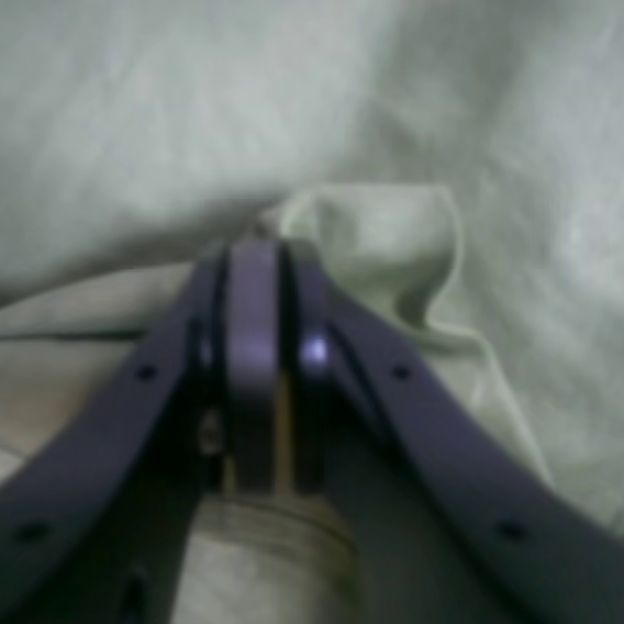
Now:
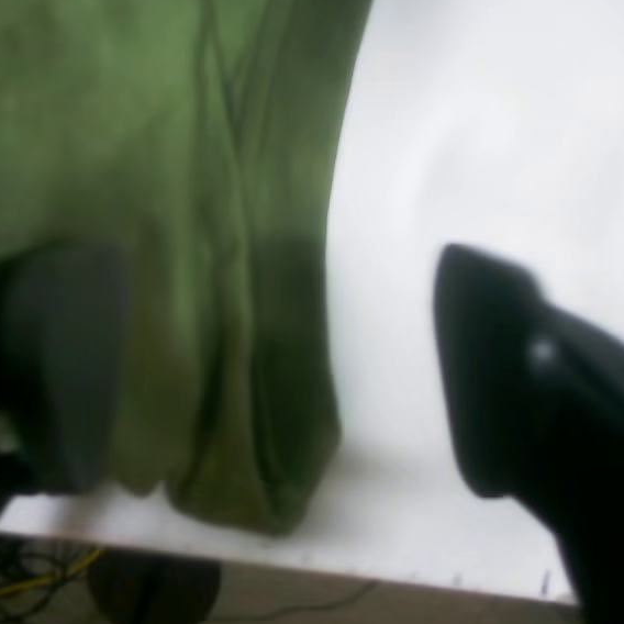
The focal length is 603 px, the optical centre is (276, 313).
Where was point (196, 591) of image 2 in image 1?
out of view
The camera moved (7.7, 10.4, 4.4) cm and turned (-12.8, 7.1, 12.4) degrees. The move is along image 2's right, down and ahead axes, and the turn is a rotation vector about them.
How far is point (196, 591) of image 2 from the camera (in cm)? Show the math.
Same point in image 1: out of view, so can't triangulate
Depth ≈ 100.0 cm
